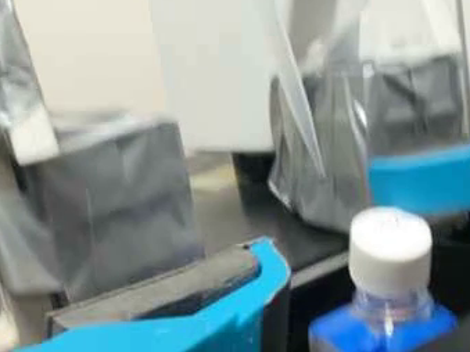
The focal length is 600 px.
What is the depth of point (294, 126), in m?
0.462
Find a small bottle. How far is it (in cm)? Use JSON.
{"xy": [383, 308], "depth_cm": 30.6}
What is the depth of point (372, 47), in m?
0.435
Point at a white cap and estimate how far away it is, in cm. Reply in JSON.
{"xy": [391, 251], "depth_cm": 28.6}
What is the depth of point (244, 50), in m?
0.555
